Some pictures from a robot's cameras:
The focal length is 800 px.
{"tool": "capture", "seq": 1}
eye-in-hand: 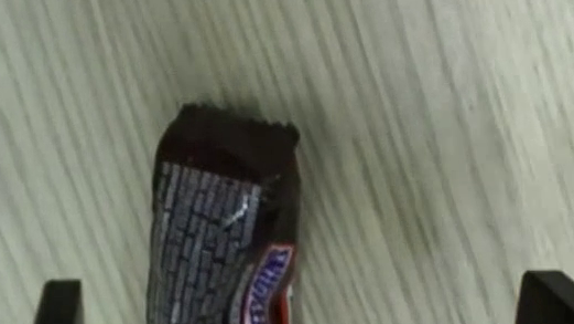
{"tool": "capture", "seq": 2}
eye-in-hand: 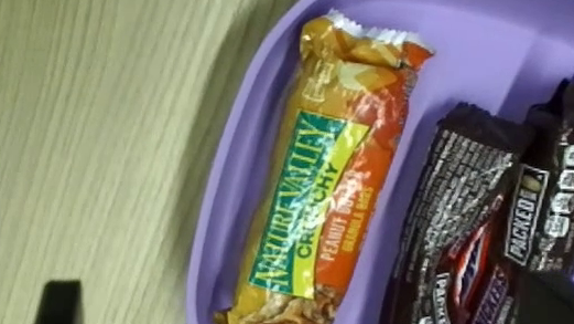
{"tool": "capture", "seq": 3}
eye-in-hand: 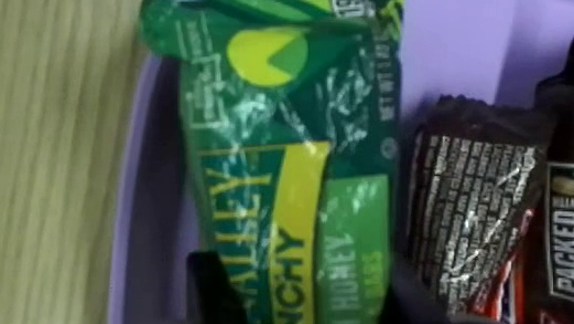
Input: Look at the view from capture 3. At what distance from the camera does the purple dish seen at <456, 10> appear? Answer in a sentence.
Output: The depth is 238 millimetres.
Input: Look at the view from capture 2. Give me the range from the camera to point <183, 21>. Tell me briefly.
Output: Roughly 295 millimetres from the viewpoint.
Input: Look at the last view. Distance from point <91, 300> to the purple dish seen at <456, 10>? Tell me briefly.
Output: About 129 millimetres apart.
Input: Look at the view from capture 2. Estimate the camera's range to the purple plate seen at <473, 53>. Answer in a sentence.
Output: The purple plate seen at <473, 53> sits about 322 millimetres away.
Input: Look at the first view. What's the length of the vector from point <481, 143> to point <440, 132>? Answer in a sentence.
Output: I get 9 millimetres.
